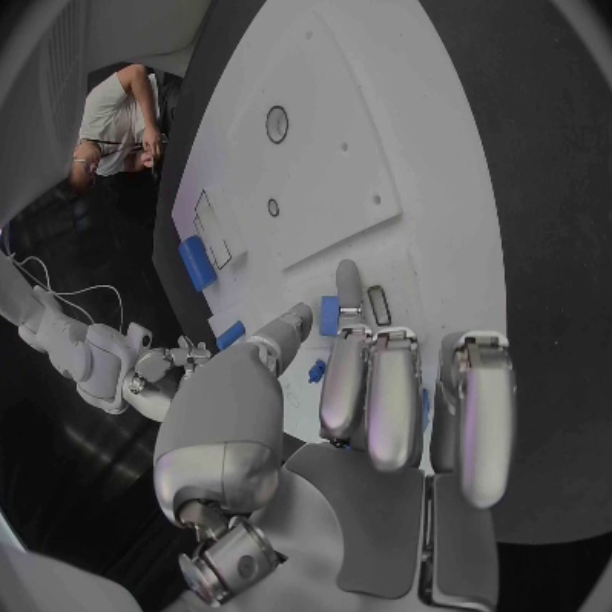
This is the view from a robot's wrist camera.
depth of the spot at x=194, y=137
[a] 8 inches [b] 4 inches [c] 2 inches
[a]
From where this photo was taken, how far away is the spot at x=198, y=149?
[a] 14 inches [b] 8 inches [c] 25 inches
[b]
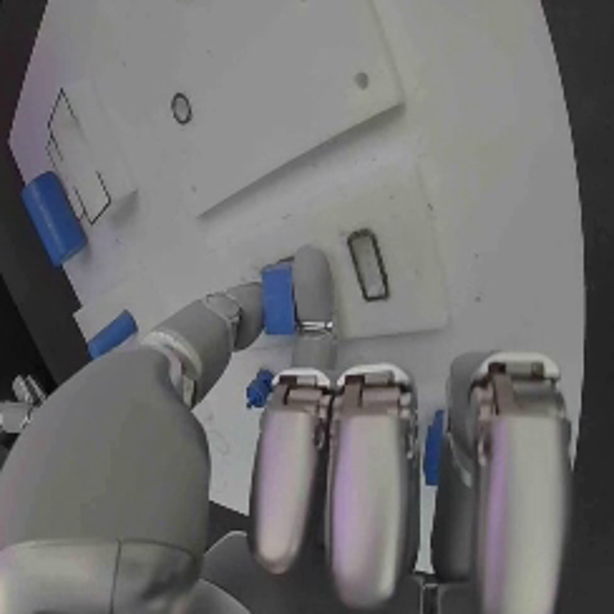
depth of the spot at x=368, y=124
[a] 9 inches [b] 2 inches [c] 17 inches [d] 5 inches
[d]
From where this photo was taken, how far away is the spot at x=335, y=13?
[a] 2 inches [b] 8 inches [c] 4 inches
[c]
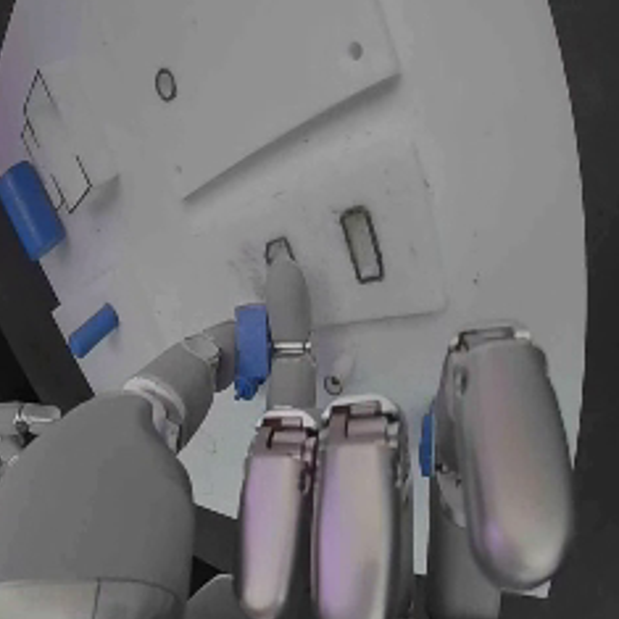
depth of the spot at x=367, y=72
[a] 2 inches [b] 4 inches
[b]
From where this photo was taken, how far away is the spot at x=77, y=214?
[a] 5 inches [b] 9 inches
[b]
